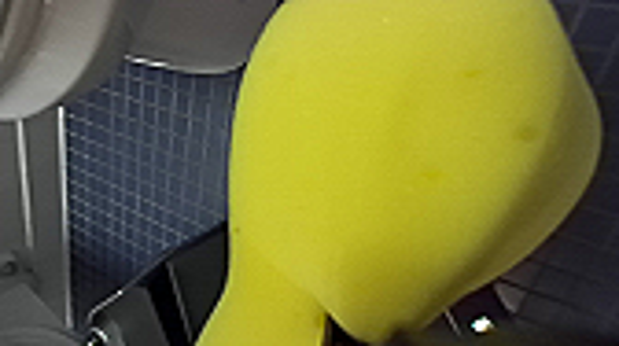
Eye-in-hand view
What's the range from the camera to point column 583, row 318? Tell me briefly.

Measured from the camera, point column 583, row 318 is 49.7 cm away.

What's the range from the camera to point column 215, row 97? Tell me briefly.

Measured from the camera, point column 215, row 97 is 71.4 cm away.

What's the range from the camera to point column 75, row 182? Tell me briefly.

Measured from the camera, point column 75, row 182 is 100.4 cm away.

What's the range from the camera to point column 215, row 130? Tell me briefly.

Measured from the camera, point column 215, row 130 is 73.5 cm away.

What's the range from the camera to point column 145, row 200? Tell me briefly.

Measured from the camera, point column 145, row 200 is 89.0 cm away.

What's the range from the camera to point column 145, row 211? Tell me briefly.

Measured from the camera, point column 145, row 211 is 90.0 cm away.

